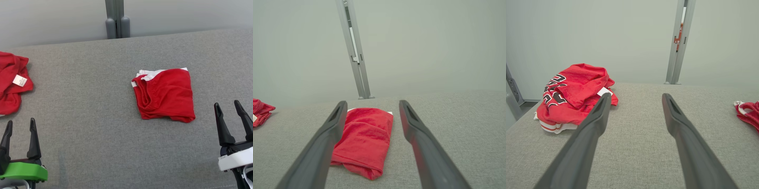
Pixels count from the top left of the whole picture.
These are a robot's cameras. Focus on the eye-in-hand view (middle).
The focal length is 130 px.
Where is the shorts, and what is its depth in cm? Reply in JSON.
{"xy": [365, 136], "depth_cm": 25.3}
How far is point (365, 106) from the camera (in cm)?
44.4
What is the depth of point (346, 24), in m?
0.67
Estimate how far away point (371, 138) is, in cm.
25.3
